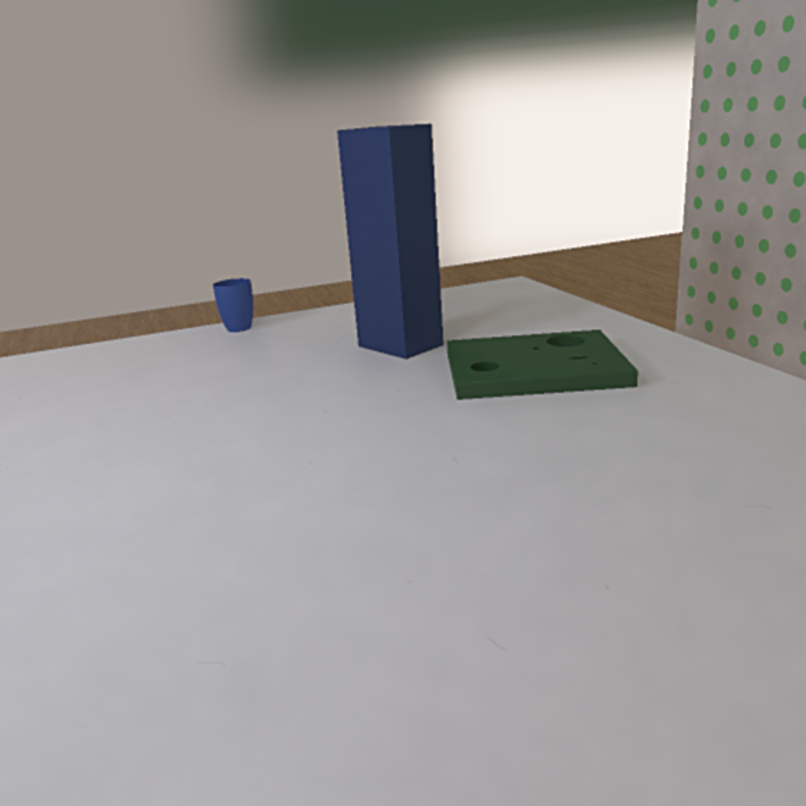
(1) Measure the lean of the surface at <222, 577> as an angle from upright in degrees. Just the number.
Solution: 90
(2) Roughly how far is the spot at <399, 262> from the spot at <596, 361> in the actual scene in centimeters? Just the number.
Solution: 23.0
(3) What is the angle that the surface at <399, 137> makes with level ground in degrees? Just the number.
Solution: 90
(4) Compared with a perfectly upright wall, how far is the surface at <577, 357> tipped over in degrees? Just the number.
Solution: 90
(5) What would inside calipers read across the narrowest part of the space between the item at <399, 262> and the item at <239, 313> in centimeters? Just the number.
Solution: 18.1
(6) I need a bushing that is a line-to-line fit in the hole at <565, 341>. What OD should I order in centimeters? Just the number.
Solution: 4.1
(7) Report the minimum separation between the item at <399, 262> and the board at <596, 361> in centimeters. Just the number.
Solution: 2.7
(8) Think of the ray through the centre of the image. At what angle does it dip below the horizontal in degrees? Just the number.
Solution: 22
